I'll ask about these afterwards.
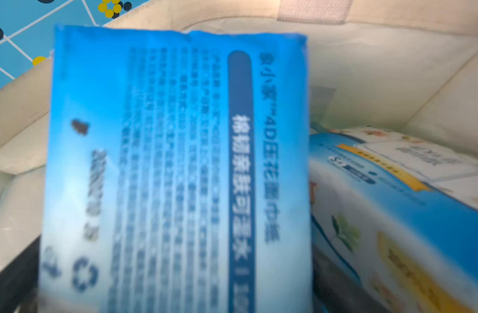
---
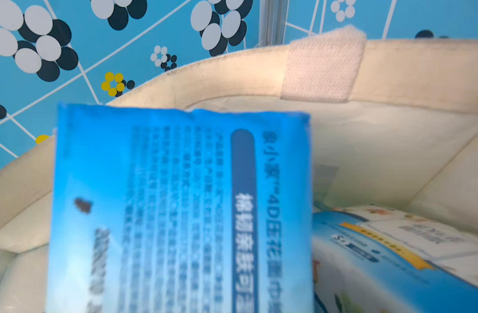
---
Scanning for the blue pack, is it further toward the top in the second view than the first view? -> no
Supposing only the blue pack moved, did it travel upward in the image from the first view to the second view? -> no
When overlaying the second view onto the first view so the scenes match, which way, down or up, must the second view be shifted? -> up
